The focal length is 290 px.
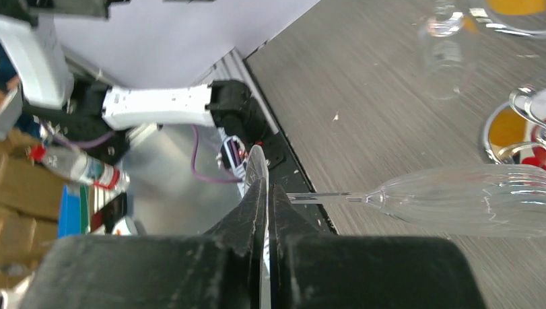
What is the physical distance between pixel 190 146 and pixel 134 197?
0.21m

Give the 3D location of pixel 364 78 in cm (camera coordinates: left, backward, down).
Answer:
(-17.4, -55.2, -14.5)

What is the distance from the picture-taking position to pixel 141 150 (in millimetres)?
842

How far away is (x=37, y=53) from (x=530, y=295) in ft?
2.21

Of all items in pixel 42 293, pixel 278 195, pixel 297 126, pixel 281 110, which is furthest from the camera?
pixel 281 110

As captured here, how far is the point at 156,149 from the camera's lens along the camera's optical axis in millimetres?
803

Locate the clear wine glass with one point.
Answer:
[471, 200]

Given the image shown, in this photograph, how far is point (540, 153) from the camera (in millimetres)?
351

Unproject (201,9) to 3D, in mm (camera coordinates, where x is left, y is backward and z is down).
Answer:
(174, -704, -353)

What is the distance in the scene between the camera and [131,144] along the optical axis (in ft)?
2.90

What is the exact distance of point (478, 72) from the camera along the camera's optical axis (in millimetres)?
448

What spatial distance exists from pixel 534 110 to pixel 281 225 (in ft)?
1.48

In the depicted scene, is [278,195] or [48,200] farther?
[48,200]

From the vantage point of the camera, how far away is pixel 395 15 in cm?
57.3

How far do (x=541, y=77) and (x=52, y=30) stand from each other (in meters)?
0.68

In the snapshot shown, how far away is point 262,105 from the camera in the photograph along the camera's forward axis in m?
0.66

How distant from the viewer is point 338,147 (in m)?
0.52

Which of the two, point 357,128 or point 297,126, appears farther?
point 297,126
